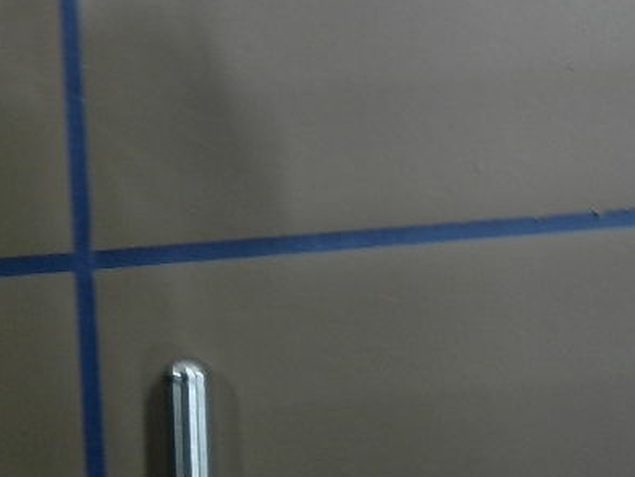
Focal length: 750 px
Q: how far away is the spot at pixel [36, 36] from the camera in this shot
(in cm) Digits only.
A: 40.0
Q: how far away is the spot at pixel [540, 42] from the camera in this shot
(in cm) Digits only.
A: 39.4
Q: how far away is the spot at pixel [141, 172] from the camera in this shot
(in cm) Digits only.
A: 39.2
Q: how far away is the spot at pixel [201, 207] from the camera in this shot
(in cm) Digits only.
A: 39.0
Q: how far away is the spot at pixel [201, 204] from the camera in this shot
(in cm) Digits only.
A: 39.0
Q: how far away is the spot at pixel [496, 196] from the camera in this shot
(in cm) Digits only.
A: 38.7
